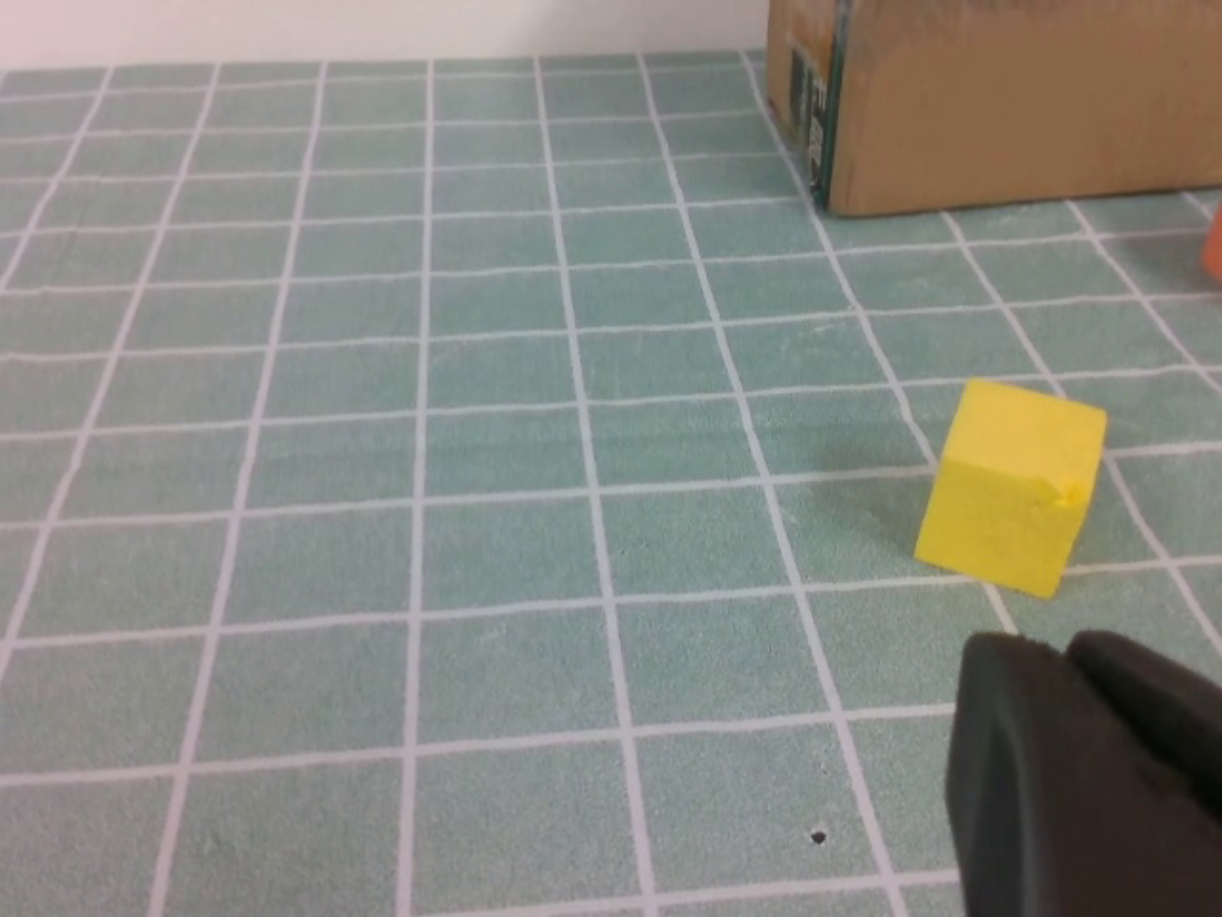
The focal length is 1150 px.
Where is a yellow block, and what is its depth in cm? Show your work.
Pixel: (1012, 505)
Edges: (986, 581), (1041, 394)
Apparent size = √((1041 - 986)² + (581 - 394)²) = 195 px
Actual size ≈ 4.9 cm
Depth = focal length · actual size / apparent size = 1150 · 4.9 / 195 = 28.9 cm
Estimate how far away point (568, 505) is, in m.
0.32
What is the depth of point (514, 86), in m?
0.52
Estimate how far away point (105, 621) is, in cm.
29.0
